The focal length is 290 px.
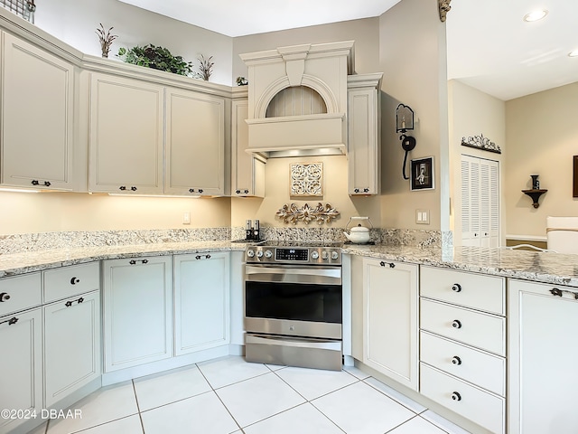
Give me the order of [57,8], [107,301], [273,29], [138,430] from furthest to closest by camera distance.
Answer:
[273,29] → [57,8] → [107,301] → [138,430]

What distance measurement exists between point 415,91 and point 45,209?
3.24m

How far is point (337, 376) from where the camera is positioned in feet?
7.30

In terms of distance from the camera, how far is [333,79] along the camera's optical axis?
8.31 feet

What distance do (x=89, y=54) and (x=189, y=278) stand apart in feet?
6.89

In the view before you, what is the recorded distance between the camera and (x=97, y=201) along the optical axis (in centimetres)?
259

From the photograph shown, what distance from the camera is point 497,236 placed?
4.64 m

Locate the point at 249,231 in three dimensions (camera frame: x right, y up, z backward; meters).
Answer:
(-0.41, -0.15, -3.01)

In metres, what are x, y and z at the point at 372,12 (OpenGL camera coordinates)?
(0.83, 2.03, -2.88)

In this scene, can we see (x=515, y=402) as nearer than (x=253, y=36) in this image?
Yes

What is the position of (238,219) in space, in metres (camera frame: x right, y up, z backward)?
(-0.54, -0.02, -3.15)

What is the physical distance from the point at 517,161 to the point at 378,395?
180 inches

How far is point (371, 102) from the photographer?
8.58 ft

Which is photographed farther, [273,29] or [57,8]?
[273,29]

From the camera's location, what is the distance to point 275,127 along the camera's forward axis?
2586 millimetres

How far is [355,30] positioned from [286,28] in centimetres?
74

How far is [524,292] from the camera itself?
1343 mm

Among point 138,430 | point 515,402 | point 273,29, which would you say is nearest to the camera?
point 515,402

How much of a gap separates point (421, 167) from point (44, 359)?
116 inches

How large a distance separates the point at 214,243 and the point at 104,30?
223 centimetres

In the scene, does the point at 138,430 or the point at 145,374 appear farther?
the point at 145,374

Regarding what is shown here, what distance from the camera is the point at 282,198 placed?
3096mm

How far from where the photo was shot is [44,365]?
5.48ft
